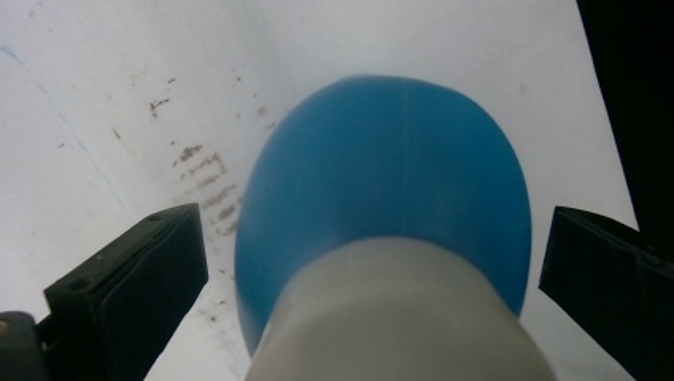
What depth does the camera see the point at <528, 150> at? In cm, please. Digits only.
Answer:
21.2
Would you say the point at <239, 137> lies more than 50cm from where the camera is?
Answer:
nope
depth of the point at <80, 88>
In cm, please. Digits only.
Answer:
21.0
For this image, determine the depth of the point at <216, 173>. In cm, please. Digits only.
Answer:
22.3
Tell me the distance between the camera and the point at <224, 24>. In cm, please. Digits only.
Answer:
19.7
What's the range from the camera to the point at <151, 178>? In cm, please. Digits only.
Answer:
22.6
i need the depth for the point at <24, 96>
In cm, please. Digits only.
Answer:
21.2
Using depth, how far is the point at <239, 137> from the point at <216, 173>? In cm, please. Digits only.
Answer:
2.9
